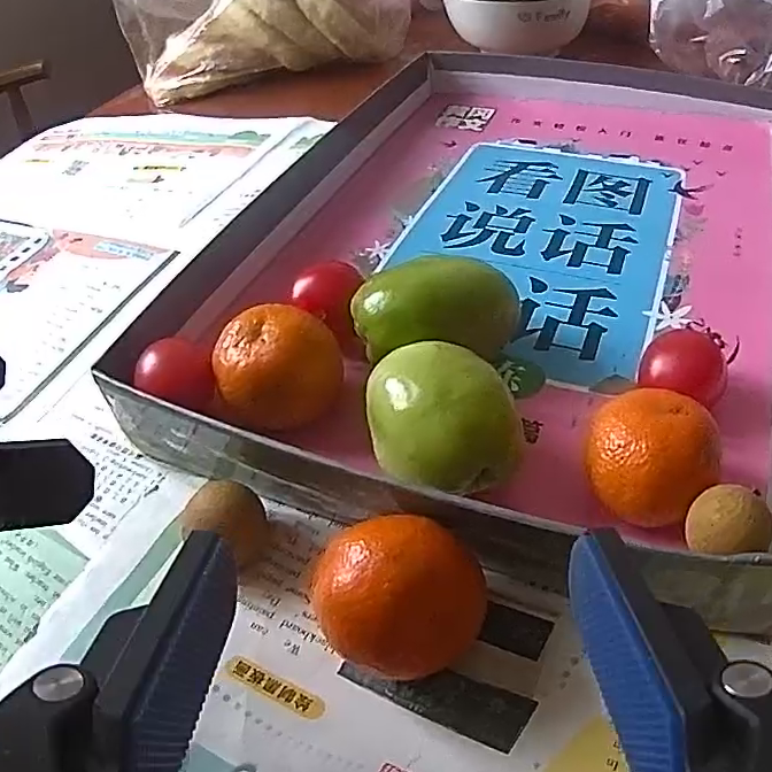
1. 10 centimetres wide hole, the orange at x=393, y=591 pass or not
Return JSON.
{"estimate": true}
2. what depth is the white bowl at x=508, y=9 at
Give it in centimetres. Return JSON.
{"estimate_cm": 44.0}
3. At what distance from the camera does the orange at x=393, y=591 appear (centimetres)? Return JSON.
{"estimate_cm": 15.7}
